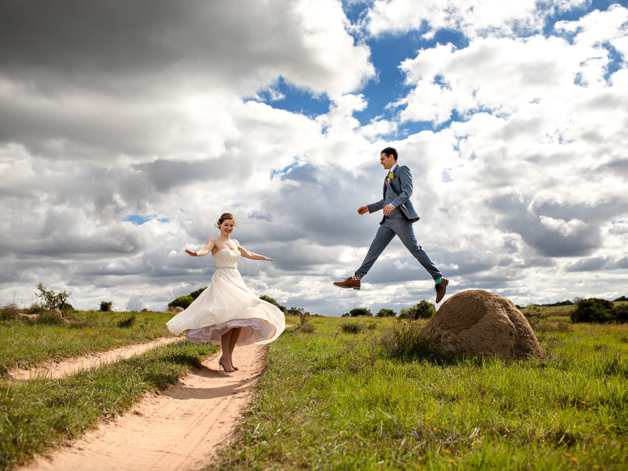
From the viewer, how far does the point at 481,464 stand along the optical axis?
4.12 metres

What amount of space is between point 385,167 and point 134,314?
2068 centimetres

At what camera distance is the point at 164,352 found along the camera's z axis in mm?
11087

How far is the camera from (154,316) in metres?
31.7

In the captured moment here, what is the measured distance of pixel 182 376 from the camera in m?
8.89

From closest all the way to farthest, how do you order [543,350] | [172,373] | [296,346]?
1. [172,373]
2. [543,350]
3. [296,346]

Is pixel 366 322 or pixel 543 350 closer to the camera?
pixel 543 350

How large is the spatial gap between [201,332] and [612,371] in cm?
812

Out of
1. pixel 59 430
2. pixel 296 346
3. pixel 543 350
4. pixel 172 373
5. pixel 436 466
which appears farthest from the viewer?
pixel 296 346

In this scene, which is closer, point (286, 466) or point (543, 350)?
point (286, 466)

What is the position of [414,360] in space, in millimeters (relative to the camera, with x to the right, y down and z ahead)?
(1964, 2452, 8810)

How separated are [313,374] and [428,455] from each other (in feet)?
12.8

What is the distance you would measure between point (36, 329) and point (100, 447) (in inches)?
487

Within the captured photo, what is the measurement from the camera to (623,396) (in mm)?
6001

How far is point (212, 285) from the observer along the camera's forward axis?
9.97 meters

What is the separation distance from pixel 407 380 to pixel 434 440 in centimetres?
234

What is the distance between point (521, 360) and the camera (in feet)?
29.7

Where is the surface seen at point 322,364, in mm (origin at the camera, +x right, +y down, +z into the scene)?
(161, 2595, 9053)

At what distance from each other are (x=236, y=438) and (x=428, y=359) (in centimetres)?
524

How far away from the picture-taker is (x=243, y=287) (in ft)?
33.1

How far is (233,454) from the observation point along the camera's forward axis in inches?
180

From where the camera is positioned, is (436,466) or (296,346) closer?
(436,466)

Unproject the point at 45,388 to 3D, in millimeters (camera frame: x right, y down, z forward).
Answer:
(-3798, 2170, 6384)
